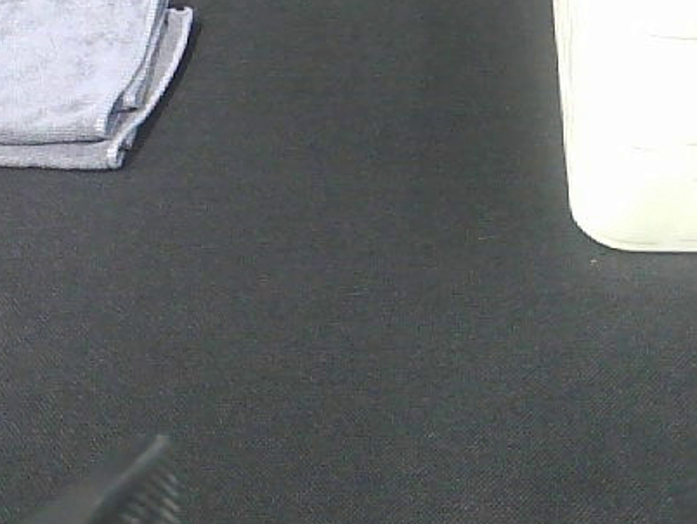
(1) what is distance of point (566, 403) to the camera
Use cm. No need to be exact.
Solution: 40 cm
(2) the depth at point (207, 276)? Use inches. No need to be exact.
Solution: 18 in
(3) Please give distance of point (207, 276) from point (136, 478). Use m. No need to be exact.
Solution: 0.37 m
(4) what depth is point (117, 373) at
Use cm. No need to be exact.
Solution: 43 cm
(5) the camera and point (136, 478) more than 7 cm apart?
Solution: yes
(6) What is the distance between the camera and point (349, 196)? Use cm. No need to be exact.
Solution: 50 cm
